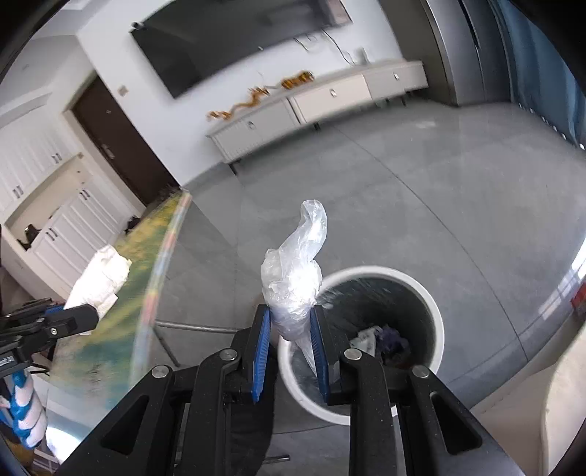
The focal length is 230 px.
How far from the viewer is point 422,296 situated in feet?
0.949

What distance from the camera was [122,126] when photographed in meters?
1.802

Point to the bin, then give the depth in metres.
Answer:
(437, 314), 0.262 metres

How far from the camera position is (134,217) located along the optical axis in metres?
2.323

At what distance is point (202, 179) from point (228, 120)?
0.693m

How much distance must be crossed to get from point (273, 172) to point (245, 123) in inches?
17.53

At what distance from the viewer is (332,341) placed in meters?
0.085

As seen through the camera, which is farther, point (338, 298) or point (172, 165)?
point (172, 165)

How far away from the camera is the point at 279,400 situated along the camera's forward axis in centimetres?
51.1

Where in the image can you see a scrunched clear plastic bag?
[293,278]

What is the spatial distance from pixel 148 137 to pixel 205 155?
0.604 metres

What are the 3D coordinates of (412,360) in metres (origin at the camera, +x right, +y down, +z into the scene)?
(0.229, 0.196, 0.340)

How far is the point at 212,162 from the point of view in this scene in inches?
72.60

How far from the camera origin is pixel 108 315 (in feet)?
0.856

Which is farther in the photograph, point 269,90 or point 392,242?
point 269,90

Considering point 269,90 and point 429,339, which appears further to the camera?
point 269,90

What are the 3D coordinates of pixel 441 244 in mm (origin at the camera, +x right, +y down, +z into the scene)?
(483, -33, 599)

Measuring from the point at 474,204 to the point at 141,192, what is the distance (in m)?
3.335

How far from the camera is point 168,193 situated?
2049 millimetres
